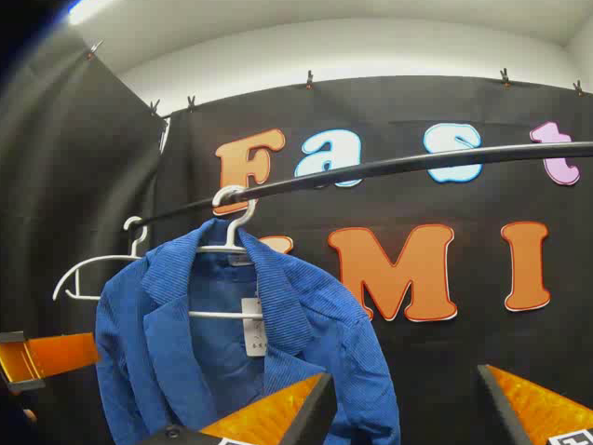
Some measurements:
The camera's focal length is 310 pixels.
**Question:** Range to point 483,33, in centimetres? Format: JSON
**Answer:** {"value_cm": 115.2}

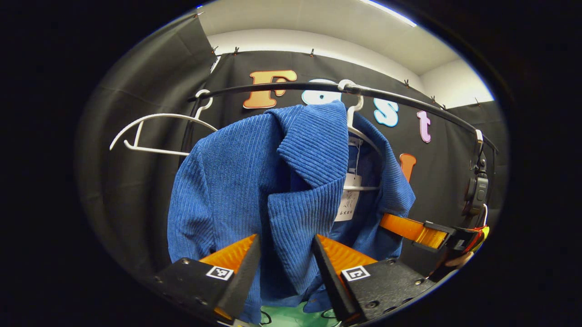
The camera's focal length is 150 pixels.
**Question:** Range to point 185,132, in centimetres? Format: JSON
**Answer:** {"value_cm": 27.0}

